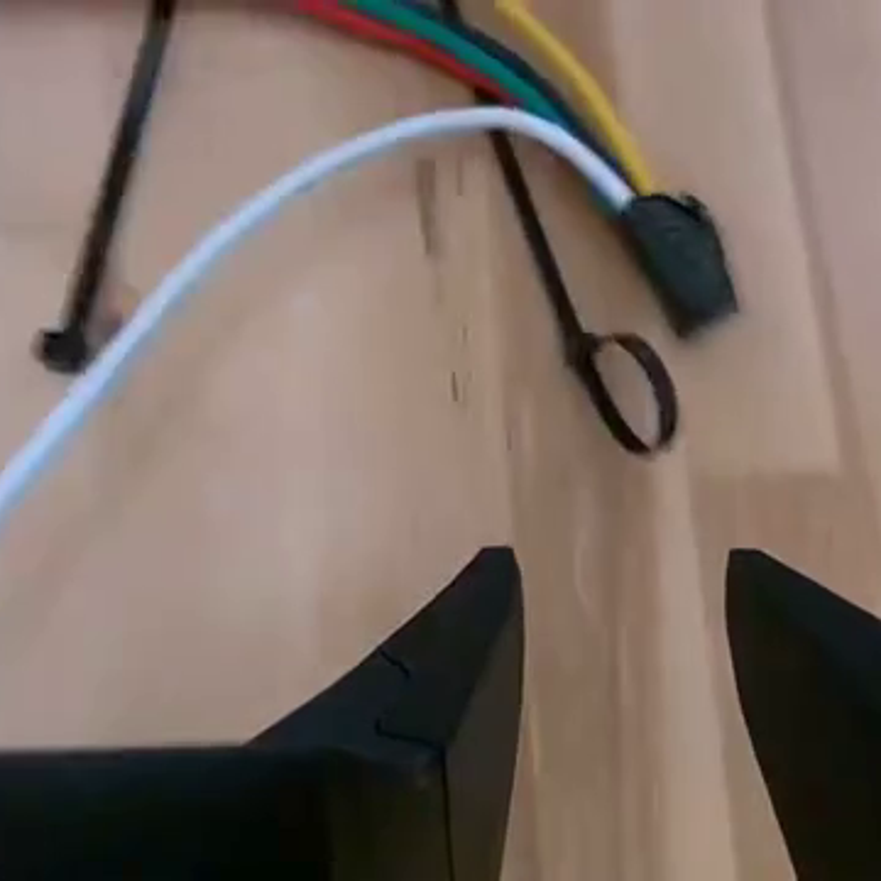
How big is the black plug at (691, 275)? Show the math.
True size ≈ 3.5 cm
Edges: (651, 195), (715, 322)
Size in the image = √((715 − 651)² + (322 − 195)²) = 142 px
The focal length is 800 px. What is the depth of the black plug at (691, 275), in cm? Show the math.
Depth = focal length × true size / size in the image = 800 × 3.5 / 142 = 19.7 cm
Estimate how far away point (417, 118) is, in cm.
18.8
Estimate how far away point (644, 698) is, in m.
0.180
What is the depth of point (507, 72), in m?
0.199
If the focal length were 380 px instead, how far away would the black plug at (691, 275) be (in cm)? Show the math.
Depth = focal length × true size / size in the image = 380 × 3.5 / 142 = 9.4 cm
